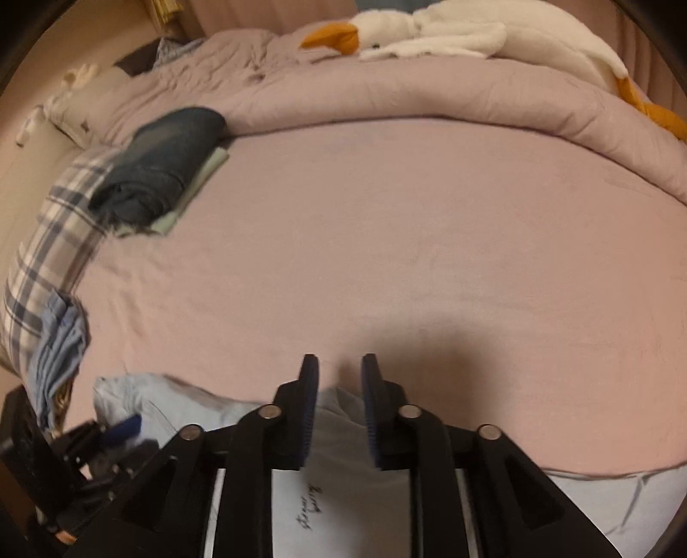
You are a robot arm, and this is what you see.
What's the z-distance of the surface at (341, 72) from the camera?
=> Approximately 307 mm.
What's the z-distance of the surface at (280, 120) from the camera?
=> Approximately 359 mm.
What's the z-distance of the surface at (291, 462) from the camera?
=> Approximately 67 mm.
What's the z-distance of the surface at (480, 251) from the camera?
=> Approximately 198 mm.
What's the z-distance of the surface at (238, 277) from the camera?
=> Approximately 249 mm.
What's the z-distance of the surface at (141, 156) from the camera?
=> Approximately 276 mm.
